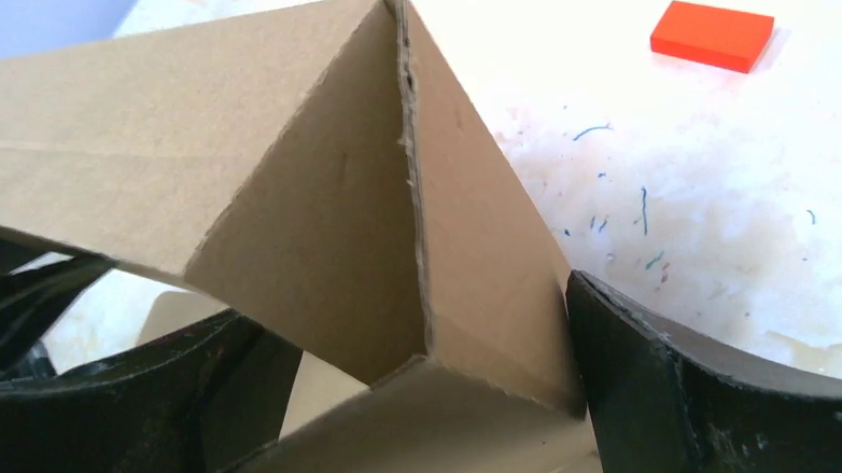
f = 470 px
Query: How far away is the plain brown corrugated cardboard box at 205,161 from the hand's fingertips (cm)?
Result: 9.1 centimetres.
